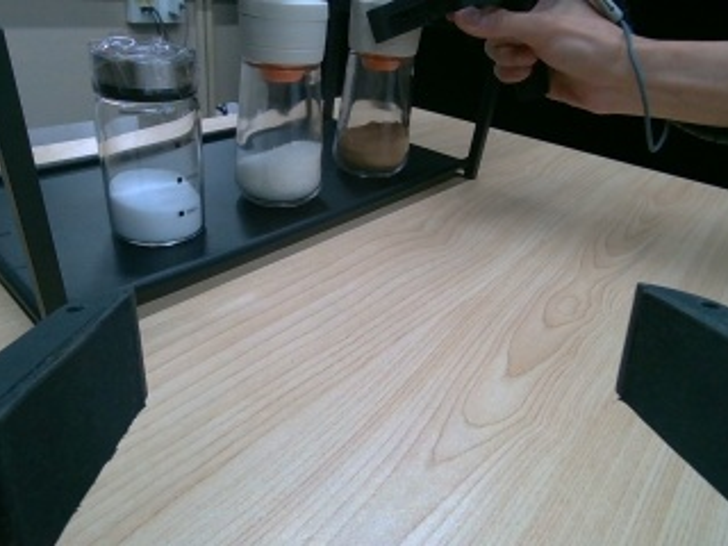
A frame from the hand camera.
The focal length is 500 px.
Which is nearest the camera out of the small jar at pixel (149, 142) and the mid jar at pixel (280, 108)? The small jar
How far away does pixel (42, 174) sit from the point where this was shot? 15.5 inches
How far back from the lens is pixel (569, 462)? 8.7 inches
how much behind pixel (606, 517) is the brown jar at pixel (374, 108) 9.0 inches
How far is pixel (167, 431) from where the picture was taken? 8.0 inches
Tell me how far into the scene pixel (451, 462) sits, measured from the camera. 8.3 inches
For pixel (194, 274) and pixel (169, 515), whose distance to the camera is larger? Pixel (194, 274)
